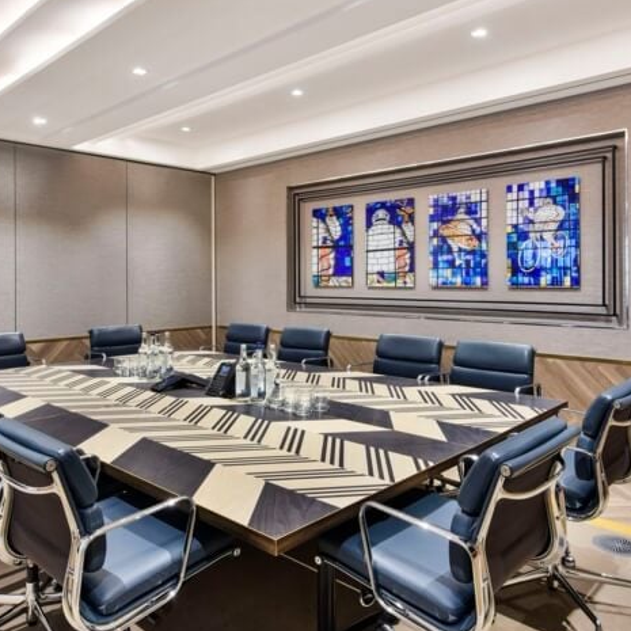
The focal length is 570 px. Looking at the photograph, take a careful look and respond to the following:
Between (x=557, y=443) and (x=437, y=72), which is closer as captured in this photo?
(x=557, y=443)

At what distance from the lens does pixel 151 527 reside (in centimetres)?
205

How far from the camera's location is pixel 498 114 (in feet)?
15.0

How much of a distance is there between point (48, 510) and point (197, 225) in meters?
5.64

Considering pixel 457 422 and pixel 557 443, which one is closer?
pixel 557 443

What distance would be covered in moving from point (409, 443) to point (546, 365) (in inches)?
101

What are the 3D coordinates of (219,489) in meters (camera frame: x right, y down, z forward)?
(-0.31, 0.55, 1.84)

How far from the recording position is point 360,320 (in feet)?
18.8

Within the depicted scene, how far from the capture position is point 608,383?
4.13 m

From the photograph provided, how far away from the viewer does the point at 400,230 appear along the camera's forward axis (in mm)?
5370

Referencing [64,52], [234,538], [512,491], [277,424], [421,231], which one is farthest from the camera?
[421,231]

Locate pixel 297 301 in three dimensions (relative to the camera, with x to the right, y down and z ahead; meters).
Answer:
(-0.20, -0.16, 6.36)

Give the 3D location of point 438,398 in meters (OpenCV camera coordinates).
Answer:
(0.67, 0.45, 3.09)

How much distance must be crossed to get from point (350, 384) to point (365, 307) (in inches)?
92.7

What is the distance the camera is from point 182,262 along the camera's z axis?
272 inches

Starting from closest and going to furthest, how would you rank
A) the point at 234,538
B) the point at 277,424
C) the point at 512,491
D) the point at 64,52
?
1. the point at 512,491
2. the point at 234,538
3. the point at 277,424
4. the point at 64,52

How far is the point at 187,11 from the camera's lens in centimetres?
299

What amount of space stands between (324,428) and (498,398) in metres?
1.11

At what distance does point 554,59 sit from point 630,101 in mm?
613

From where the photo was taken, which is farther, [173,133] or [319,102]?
[173,133]

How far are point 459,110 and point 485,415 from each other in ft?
9.34

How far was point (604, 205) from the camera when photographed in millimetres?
4108

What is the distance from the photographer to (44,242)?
226 inches
